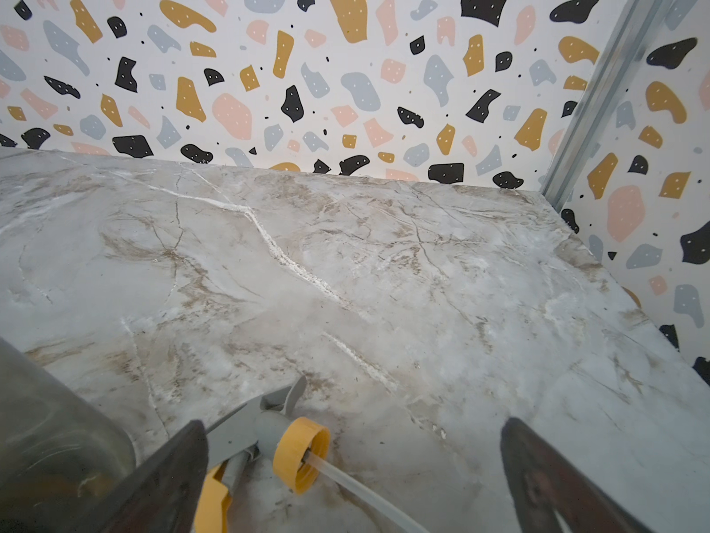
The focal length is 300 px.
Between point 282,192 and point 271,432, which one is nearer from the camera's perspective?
point 271,432

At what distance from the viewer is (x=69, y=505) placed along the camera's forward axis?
5.88 inches

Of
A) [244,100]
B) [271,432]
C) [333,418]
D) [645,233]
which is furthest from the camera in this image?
[244,100]

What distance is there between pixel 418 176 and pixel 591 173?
0.235 metres

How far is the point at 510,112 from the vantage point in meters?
0.413

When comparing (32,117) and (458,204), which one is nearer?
(458,204)

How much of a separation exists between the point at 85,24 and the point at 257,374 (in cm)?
48.1

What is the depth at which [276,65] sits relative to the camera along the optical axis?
1.293 ft

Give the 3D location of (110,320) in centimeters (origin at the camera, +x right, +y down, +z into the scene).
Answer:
(-19.0, 3.9, 23.2)

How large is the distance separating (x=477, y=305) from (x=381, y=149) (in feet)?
0.912

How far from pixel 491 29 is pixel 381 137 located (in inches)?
6.93

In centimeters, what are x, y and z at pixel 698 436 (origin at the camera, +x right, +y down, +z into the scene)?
(22.7, 10.5, 19.8)

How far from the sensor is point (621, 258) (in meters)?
0.355

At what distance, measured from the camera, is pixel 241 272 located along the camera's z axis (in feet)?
0.922

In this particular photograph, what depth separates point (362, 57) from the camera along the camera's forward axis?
38.5cm

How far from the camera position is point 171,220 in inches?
13.13

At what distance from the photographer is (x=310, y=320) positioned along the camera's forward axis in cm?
24.6

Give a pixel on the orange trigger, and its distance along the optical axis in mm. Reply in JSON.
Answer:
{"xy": [266, 427], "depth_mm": 164}
